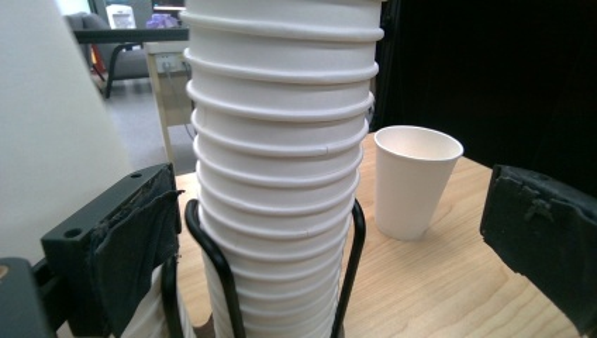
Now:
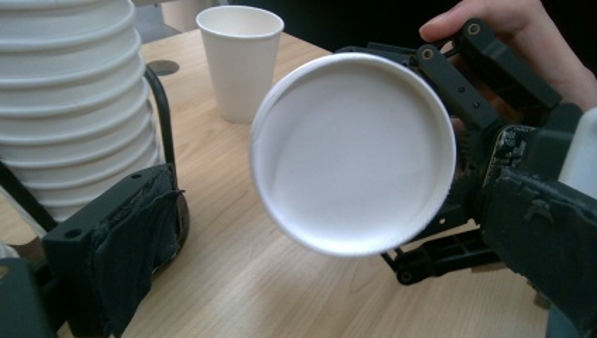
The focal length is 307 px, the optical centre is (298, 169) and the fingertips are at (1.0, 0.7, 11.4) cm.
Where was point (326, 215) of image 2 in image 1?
out of view
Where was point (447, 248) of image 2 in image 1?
out of view
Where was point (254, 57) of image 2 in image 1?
[425, 179]
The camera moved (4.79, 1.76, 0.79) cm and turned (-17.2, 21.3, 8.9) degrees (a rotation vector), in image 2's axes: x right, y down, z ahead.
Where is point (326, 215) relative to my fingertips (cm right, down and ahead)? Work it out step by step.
Same point in image 1: out of view, so can't triangulate
Estimated depth ~ 9.6 cm
Right of the camera = (x - centre x) * depth / focal length = (326 - 298) * 9.6 / 307 = 0.9 cm
Down from the camera = (y - centre y) * depth / focal length = (215 - 169) * 9.6 / 307 = 1.4 cm
From the fingertips = (right, down, depth) - fingertips = (0.9, 1.4, 9.6) - (1.0, 0.7, 11.4) = (-0.1, 0.7, -1.8) cm
Between the fingers? yes
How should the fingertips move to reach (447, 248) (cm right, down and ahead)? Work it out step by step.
Same point in image 1: out of view, so can't triangulate
Estimated depth ~ 15.2 cm
Right of the camera = (x - centre x) * depth / focal length = (447 - 298) * 15.2 / 307 = 7.4 cm
Down from the camera = (y - centre y) * depth / focal length = (248 - 169) * 15.2 / 307 = 3.9 cm
From the fingertips = (right, down, depth) - fingertips = (7.4, 3.9, 15.2) - (1.0, 0.7, 11.4) = (6.4, 3.2, 3.8) cm
Between the fingers? no
